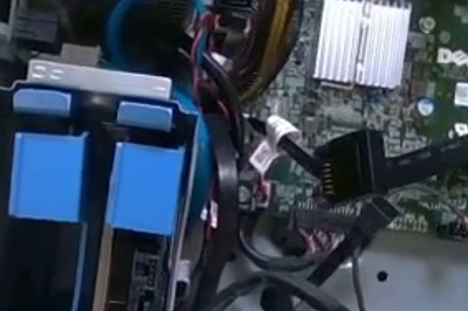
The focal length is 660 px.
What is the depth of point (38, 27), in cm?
21.3
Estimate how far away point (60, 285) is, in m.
0.343
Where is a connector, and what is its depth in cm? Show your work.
Position in the image: (354, 157)
Edges: (344, 136), (362, 195)
Size in pixels = sqrt((362 - 344)^2 + (195 - 136)^2) = 62 px
Real size: about 1.3 cm
Depth = focal length * real size / size in pixels = 660 * 1.3 / 62 = 13.8 cm
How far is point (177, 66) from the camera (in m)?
0.260
